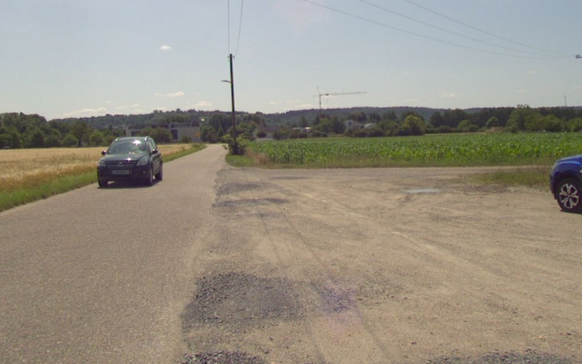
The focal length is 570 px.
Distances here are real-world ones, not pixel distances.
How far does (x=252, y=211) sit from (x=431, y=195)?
5.00 meters

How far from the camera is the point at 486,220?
10.3 m

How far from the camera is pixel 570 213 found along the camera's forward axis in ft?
36.1

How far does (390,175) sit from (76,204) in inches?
467

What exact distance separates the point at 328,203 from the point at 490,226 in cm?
465

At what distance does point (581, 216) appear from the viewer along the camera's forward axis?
10.7 meters

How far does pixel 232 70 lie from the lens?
150 ft

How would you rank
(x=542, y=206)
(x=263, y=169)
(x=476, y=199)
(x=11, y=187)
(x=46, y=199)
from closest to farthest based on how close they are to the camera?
(x=542, y=206), (x=476, y=199), (x=46, y=199), (x=11, y=187), (x=263, y=169)

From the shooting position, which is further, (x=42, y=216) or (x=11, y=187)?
(x=11, y=187)

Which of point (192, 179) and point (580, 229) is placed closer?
point (580, 229)

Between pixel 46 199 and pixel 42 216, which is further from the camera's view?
pixel 46 199

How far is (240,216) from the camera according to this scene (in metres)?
11.5

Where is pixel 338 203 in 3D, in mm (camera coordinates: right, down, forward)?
(1095, 479, 13504)

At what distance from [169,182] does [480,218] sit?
12.7 metres

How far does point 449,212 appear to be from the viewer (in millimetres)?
11842

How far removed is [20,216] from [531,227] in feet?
31.7

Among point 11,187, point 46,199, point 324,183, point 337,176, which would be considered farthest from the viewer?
point 337,176

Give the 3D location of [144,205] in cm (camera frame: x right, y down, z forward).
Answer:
(-345, 53, 1328)

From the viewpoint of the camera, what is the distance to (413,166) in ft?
82.8

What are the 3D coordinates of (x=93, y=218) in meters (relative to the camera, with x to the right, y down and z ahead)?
(-3.80, 0.69, 10.77)

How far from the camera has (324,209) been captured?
491 inches

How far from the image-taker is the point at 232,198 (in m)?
14.8

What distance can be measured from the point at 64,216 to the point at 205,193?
5.68 meters
